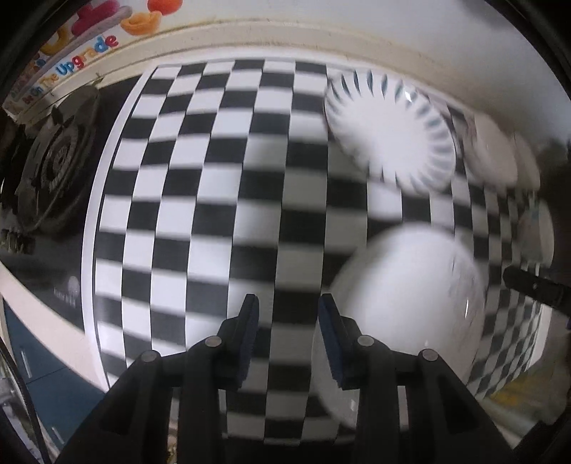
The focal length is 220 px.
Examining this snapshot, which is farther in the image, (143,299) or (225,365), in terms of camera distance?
(143,299)

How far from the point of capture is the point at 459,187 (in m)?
0.24

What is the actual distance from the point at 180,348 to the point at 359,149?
308 millimetres

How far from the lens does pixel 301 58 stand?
24.9 centimetres

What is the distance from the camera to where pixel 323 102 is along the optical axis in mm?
240

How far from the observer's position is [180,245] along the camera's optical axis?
211 mm

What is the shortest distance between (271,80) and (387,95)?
0.17m

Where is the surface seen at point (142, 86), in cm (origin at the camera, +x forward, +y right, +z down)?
(21.5, -22.0, -23.8)

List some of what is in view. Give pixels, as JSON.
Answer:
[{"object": "gas stove burner", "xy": [53, 164]}]

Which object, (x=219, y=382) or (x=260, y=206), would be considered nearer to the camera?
(x=219, y=382)

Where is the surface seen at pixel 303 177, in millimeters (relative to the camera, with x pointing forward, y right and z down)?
(227, 19, -69)

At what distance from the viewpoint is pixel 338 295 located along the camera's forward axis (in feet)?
0.69

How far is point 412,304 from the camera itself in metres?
0.22

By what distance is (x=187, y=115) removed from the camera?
22.7 cm

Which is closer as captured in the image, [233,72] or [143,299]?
[143,299]

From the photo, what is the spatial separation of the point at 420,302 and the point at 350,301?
9.5 cm

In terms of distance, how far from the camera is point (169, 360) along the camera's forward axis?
0.224 ft
